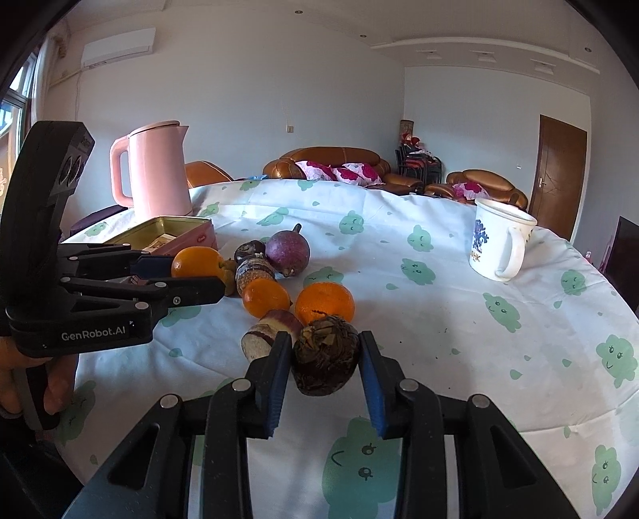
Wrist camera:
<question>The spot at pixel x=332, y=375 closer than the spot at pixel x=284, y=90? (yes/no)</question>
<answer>yes</answer>
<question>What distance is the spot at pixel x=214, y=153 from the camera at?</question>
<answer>2.23m</answer>
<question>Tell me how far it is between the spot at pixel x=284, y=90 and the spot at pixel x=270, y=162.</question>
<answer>0.98m</answer>
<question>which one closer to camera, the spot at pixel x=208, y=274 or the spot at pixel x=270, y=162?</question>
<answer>the spot at pixel x=208, y=274</answer>
